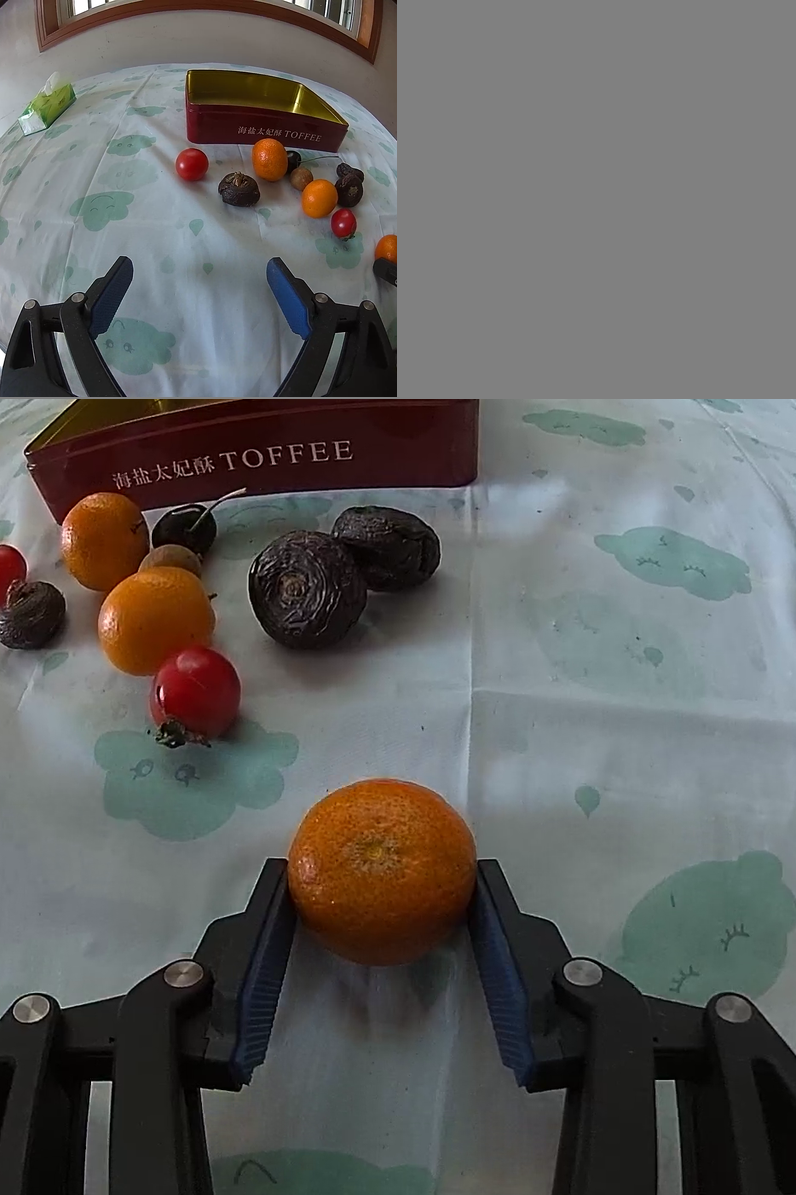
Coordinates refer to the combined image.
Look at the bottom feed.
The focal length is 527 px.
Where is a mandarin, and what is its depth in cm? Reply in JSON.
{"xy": [380, 870], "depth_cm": 10.0}
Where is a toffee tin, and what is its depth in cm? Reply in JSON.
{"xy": [296, 450], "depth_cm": 20.0}
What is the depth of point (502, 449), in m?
0.232
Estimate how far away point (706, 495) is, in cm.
21.0
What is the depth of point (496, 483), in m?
0.214
